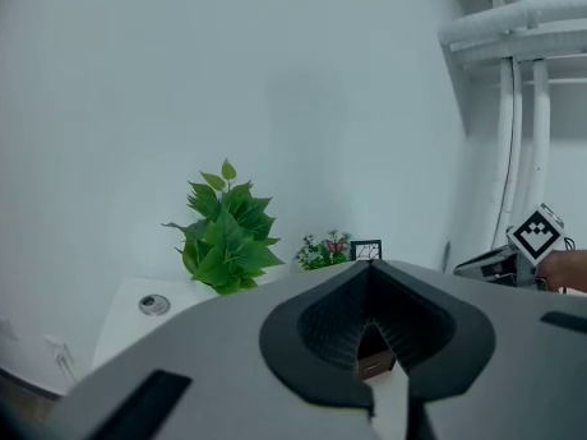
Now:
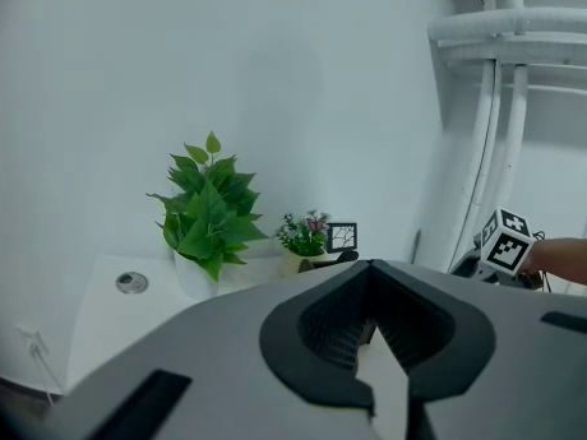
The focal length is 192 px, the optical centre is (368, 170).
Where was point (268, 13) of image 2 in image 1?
[274, 37]
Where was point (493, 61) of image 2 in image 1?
[509, 59]
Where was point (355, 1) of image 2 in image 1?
[360, 16]
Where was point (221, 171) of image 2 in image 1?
[237, 197]
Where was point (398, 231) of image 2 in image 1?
[426, 245]
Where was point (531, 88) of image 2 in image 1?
[552, 83]
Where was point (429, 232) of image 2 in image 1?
[458, 244]
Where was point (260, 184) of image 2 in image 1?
[275, 209]
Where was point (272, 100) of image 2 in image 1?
[286, 122]
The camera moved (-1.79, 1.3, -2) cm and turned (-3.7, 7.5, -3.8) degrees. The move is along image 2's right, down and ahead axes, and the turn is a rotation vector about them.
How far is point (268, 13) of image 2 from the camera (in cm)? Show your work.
Match in image 1: (274, 37)
Lens distortion: too large to triangulate
Depth ≈ 39.5 cm
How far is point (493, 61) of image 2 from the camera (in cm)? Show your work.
Match in image 1: (509, 59)
Lens distortion: too large to triangulate
Depth ≈ 101.6 cm
